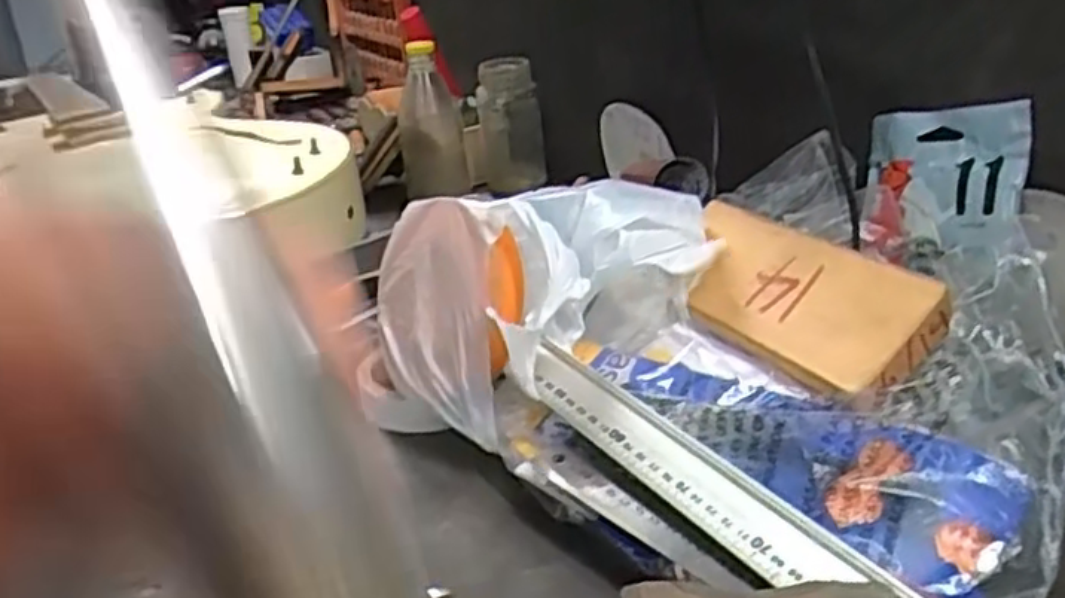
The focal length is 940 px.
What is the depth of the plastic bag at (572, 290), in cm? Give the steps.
Endpoints: (382, 258), (714, 255)
True size ≈ 20.2 cm
Apparent size = √((714 − 382)² + (258 − 255)²) = 332 px
Distance from the camera = focal length × true size / apparent size = 940 × 20.2 / 332 = 57.2 cm
